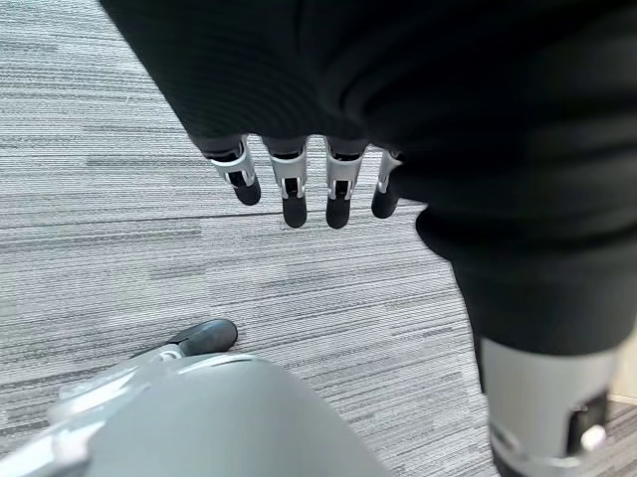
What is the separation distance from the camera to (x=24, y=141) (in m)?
0.50

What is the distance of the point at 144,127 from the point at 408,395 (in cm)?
70.4

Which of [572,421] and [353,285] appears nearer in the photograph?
[572,421]

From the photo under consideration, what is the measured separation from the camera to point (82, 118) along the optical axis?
0.52 meters

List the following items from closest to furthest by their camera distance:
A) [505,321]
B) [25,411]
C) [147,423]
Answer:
1. [505,321]
2. [147,423]
3. [25,411]

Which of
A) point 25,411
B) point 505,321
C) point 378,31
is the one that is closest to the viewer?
point 378,31

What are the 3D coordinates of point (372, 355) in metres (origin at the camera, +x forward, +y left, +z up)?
(0.610, -0.092, -0.194)

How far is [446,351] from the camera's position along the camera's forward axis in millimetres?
666

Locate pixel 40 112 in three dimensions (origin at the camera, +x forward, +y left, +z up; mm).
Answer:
(508, 470, 237)

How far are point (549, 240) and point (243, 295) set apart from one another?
53.8cm

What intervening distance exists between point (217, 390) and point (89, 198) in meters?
0.50

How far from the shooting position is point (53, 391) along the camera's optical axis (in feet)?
1.51

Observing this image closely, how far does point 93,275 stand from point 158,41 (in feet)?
1.82

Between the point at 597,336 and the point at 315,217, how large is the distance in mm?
558

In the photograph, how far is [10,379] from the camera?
447mm

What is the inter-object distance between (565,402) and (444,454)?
703 millimetres

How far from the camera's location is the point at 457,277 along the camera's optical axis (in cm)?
7.5

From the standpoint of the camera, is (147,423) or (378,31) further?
(147,423)

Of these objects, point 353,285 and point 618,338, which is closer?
point 618,338

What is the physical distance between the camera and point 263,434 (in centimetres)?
14.7

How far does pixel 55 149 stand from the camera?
1.665 ft

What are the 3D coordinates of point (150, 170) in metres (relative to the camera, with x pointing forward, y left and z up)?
(0.543, 0.305, 0.150)

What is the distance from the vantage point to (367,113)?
62mm
